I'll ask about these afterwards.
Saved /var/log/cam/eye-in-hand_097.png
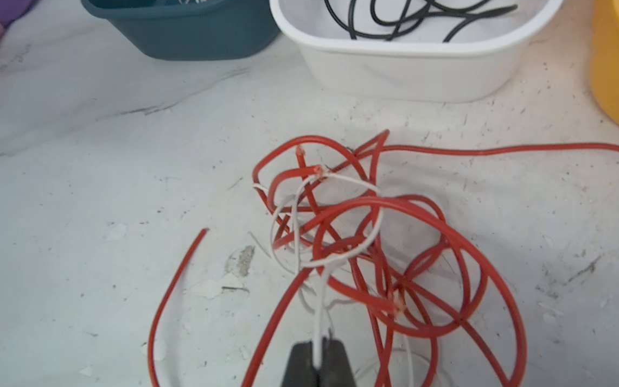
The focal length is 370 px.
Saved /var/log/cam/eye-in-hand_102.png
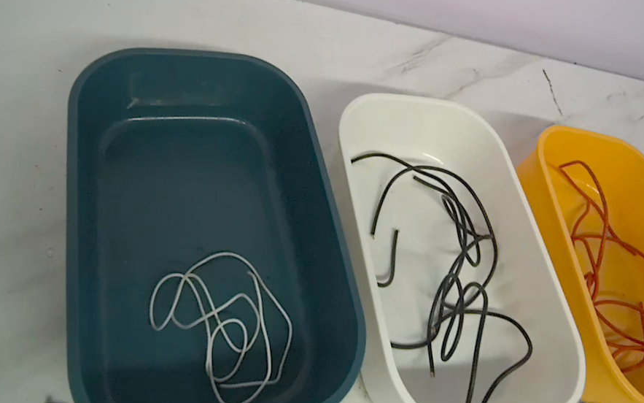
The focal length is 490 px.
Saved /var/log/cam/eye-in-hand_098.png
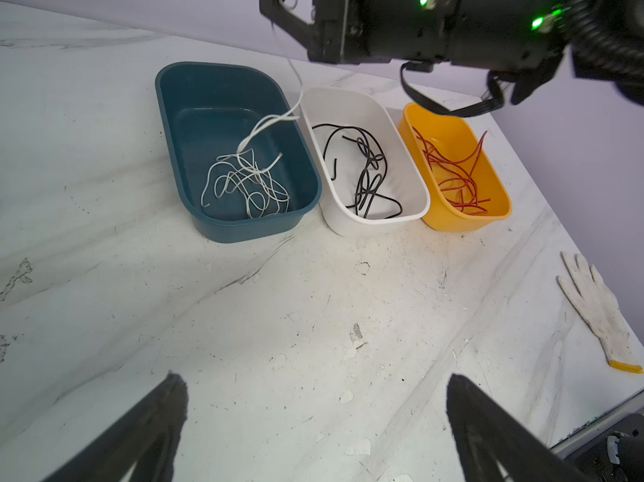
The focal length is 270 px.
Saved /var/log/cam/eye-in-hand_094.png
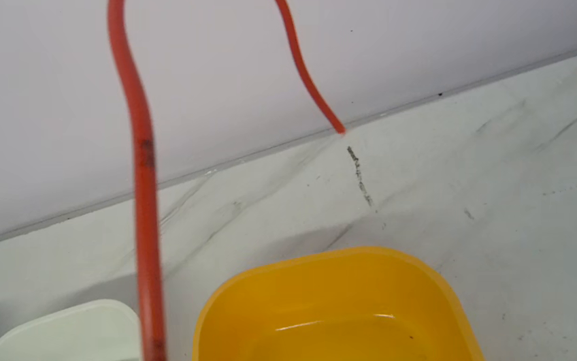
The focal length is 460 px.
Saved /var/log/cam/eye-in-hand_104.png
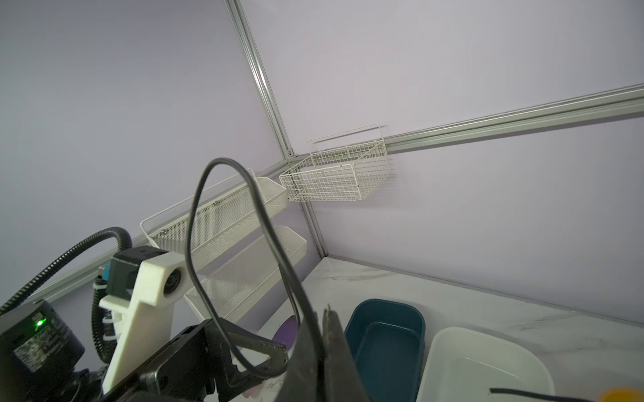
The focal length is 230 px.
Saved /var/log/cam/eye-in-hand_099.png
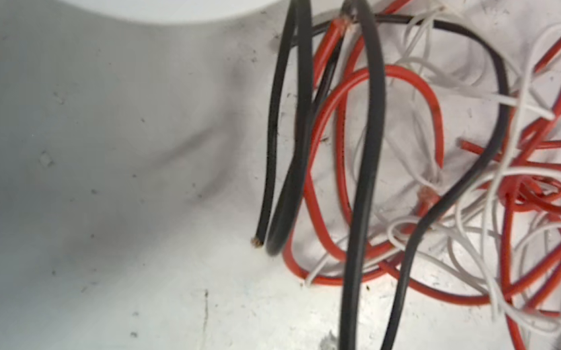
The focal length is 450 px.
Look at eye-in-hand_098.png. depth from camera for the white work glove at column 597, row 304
roughly 52.4 cm

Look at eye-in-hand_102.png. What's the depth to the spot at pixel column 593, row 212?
roughly 53.3 cm

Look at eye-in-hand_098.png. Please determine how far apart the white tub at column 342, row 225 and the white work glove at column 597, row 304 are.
roughly 54.2 cm

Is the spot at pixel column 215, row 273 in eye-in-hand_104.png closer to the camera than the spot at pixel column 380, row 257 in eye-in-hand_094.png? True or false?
false

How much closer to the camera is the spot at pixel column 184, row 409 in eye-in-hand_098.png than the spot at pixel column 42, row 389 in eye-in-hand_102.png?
20.3 cm

